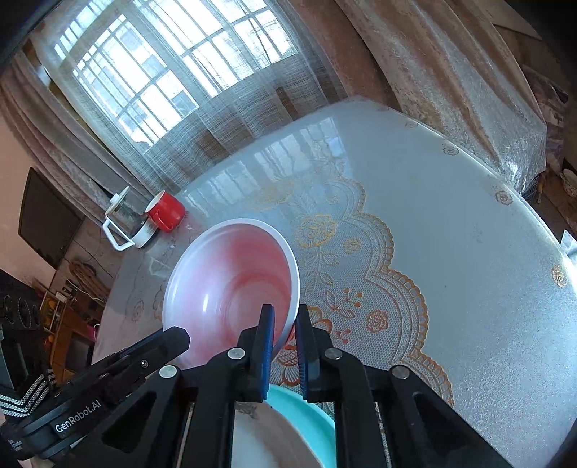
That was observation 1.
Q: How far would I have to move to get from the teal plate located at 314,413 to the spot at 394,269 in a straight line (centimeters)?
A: 15.4 cm.
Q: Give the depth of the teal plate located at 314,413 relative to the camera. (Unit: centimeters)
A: 14.5 cm.
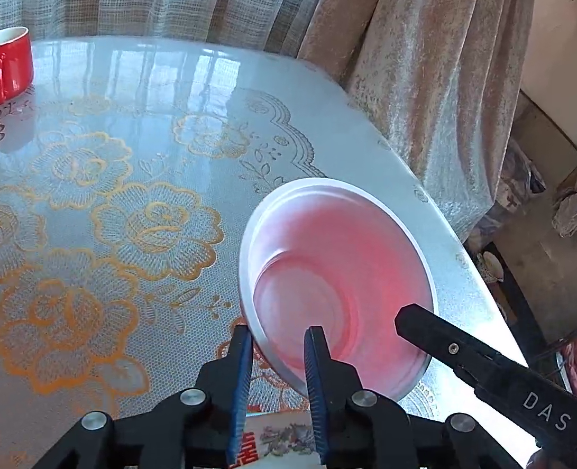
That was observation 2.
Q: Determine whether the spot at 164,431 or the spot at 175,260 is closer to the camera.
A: The spot at 164,431.
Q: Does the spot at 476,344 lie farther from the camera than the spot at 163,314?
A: No.
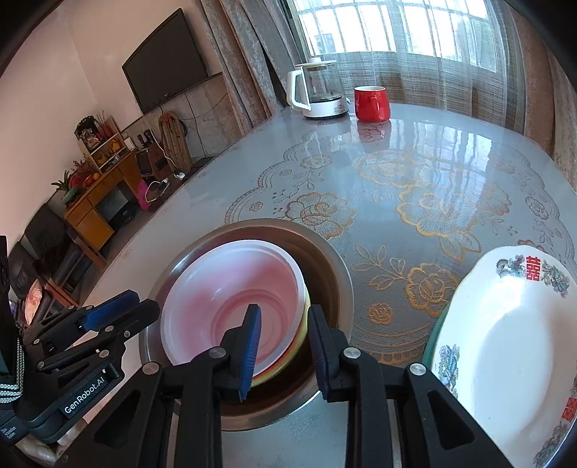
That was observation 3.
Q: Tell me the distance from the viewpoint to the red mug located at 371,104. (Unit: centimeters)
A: 39.4 cm.
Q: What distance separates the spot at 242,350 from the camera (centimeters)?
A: 8.2 cm.
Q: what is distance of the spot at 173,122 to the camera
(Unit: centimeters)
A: 140.4 cm.
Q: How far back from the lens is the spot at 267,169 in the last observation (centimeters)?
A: 38.2 cm.
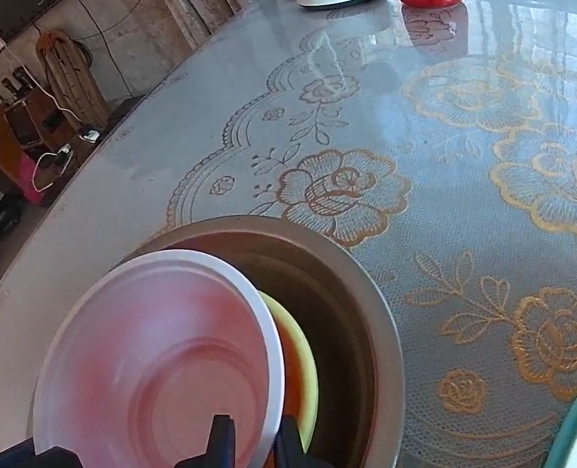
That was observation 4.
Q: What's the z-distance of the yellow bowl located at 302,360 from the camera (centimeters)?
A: 12.7 cm.
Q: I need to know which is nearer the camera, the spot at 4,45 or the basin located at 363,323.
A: The basin located at 363,323.
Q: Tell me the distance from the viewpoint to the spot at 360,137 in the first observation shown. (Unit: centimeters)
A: 36.9 cm.
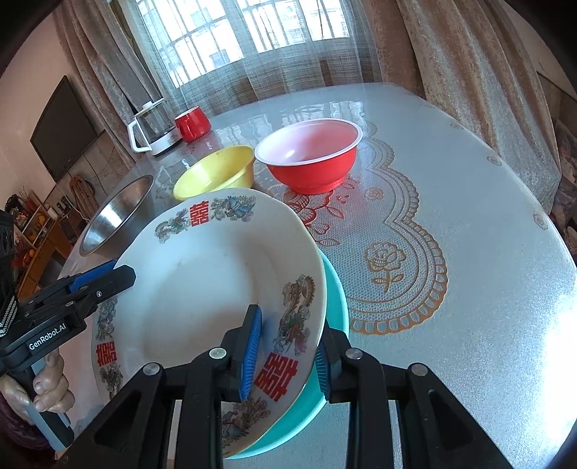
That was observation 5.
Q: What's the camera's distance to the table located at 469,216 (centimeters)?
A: 15.6 cm.
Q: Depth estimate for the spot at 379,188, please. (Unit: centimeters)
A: 21.0 cm.
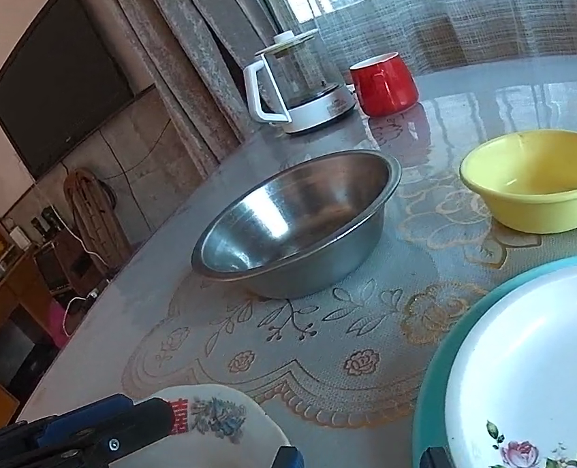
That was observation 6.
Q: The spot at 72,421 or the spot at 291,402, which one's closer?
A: The spot at 72,421.
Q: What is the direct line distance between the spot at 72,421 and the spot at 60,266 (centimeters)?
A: 225.2 cm.
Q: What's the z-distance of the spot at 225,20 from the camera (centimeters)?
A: 104.0 cm.
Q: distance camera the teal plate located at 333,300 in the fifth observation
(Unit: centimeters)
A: 13.9 cm.
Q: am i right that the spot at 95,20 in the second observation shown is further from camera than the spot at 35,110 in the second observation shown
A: Yes.
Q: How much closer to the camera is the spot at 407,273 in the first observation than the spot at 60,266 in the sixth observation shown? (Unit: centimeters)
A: 191.5 cm.
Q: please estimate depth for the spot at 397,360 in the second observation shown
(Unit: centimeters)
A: 15.1 cm.
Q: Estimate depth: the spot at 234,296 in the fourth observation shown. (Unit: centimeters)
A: 14.2 cm.
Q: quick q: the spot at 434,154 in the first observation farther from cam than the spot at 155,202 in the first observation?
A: No.
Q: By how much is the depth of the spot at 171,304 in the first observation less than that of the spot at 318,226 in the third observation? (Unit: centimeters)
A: 9.7 cm.
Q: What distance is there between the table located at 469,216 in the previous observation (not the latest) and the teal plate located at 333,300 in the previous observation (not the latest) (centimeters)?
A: 16.0 cm.
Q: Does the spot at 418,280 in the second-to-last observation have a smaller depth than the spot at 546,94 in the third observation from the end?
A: Yes.
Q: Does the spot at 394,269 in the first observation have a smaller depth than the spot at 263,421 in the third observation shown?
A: No.
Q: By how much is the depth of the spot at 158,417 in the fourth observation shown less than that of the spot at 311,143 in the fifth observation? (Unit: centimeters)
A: 8.7 cm.
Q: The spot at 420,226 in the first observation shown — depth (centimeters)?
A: 21.1 cm.
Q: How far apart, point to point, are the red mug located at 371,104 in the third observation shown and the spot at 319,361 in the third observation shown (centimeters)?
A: 52.8 cm.
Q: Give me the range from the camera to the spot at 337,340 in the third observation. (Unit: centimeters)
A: 8.8 cm.
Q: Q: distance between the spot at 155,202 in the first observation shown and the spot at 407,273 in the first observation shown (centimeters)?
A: 56.2 cm.
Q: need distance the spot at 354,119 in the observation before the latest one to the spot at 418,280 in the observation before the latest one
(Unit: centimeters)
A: 33.1 cm.
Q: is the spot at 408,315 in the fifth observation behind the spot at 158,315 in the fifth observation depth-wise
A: No.
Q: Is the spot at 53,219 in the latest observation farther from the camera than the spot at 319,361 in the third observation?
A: Yes.
